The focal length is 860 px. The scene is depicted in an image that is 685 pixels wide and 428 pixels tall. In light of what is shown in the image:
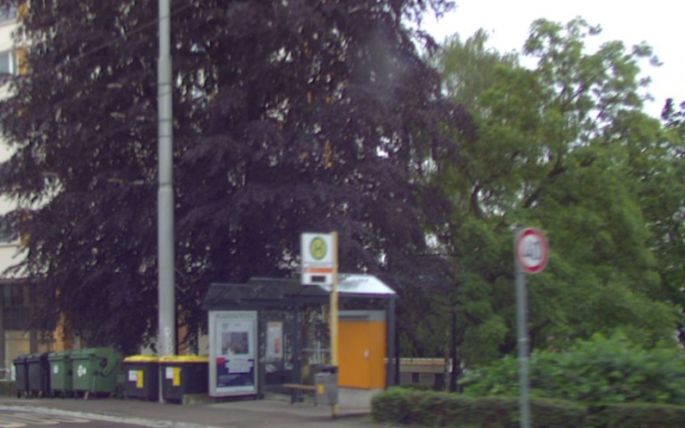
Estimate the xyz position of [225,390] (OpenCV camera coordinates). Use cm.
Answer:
(-278, 406, 2007)

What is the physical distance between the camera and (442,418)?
47.8ft

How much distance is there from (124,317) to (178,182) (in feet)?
16.5

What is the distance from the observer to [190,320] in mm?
28150

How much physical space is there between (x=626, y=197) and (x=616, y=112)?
359cm

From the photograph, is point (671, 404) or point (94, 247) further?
point (94, 247)

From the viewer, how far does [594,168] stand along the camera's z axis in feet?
101

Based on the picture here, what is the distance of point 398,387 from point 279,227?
25.5 feet

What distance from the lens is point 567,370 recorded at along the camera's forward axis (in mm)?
15082

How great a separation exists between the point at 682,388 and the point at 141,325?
15504mm

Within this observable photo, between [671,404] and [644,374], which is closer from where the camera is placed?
[671,404]

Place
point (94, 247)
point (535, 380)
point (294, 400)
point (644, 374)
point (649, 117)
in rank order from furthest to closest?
point (649, 117), point (94, 247), point (294, 400), point (644, 374), point (535, 380)

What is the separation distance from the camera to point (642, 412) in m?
14.2

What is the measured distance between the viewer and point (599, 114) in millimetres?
30778

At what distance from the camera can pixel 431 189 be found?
92.4 ft

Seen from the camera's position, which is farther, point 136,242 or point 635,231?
point 635,231

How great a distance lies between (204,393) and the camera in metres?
19.7

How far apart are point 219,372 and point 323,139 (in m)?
6.13

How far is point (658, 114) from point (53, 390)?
2026 centimetres

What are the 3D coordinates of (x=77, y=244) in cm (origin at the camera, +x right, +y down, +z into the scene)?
(-796, 82, 2514)

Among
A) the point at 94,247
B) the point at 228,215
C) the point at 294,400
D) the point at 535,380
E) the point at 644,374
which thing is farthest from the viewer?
the point at 94,247

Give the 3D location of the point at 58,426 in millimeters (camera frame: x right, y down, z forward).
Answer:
(-4852, 3511, 13951)

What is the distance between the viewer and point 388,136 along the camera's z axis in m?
26.3
